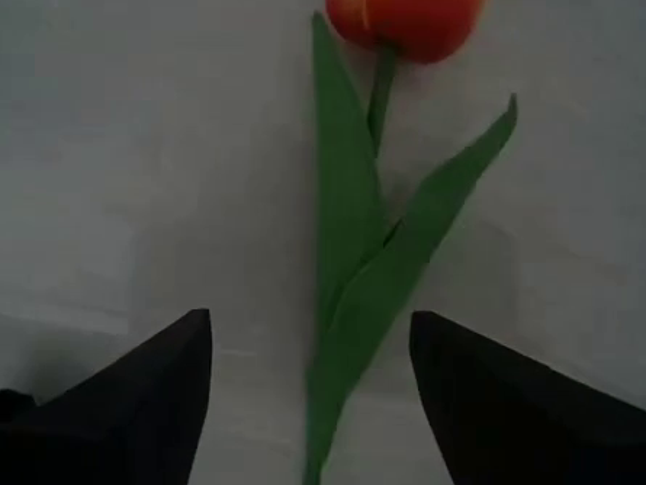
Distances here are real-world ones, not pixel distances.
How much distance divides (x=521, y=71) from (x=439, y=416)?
0.089m

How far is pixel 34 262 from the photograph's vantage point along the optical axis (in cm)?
13.0

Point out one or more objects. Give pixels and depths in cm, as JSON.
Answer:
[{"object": "orange tulip", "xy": [405, 13], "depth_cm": 10.4}]

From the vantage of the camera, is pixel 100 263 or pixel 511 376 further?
pixel 100 263

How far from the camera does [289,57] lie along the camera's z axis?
126mm

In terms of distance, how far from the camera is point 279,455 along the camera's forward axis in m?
0.137

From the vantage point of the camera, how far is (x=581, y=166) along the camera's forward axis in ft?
0.426

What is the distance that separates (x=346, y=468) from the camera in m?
0.137

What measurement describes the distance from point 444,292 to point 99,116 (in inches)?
4.23

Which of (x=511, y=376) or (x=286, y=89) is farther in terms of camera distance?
(x=286, y=89)

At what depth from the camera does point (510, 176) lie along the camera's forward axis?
130 millimetres

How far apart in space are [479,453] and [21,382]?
129 millimetres

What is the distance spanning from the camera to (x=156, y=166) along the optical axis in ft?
0.419

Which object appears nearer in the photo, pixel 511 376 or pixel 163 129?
pixel 511 376

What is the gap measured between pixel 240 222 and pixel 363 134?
0.041 meters

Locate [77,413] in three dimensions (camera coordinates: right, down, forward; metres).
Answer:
(-0.031, 0.022, 0.056)

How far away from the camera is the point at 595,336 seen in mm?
134

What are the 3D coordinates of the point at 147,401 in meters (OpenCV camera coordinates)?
(-0.024, 0.022, 0.062)
